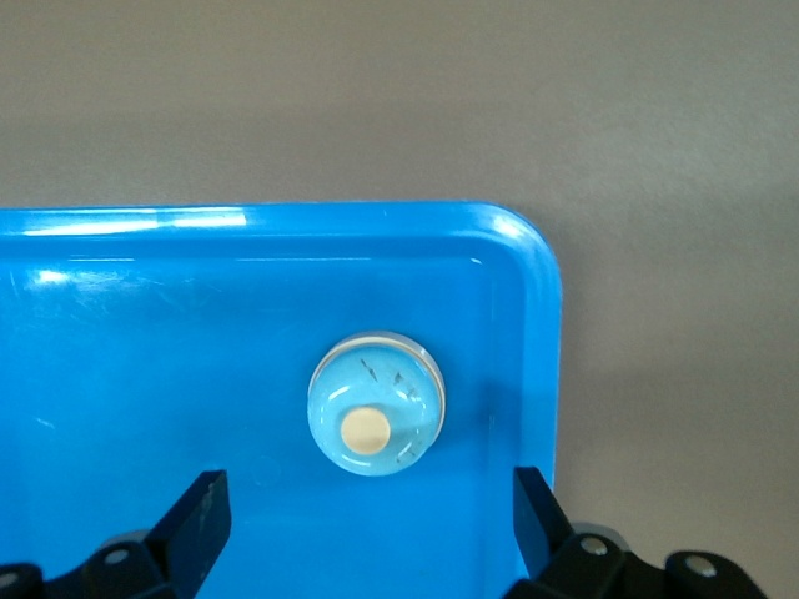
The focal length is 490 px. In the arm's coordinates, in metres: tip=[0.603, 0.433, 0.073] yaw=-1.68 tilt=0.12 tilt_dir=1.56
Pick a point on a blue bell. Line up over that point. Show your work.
Blue bell: pixel (376, 402)
Spot straight below the gripper: (383, 442)
Error right in the image ≈ -0.003 m
Error up in the image ≈ 0.016 m
Image right, in the arm's axes = (cos(yaw), sin(yaw)) = (cos(-1.68), sin(-1.68)) = (-0.109, -0.994)
Image up, in the arm's axes = (-sin(yaw), cos(yaw)) = (0.994, -0.109)
Move = error right * image right + error up * image up = -0.003 * (-0.109, -0.994) + 0.016 * (0.994, -0.109) = (0.016, 0.001) m
Goal = tip + move = (0.603, 0.433) + (0.016, 0.001) = (0.619, 0.434) m
Length of the move = sqrt(0.016^2 + 0.001^2) = 0.016 m
Lined up before the move (within 0.02 m)? 0.016 < 0.02, so yes
